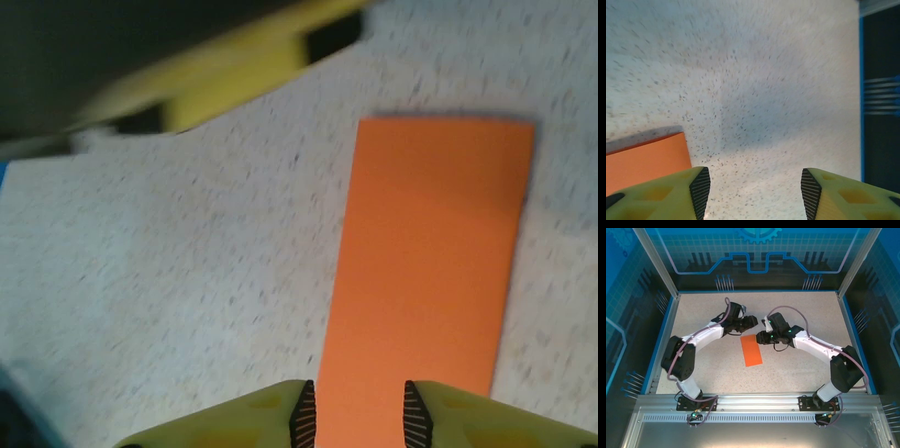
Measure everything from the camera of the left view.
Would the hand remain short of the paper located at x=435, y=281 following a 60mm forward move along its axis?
Yep
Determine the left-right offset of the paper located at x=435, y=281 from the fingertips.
Right: 1.6in
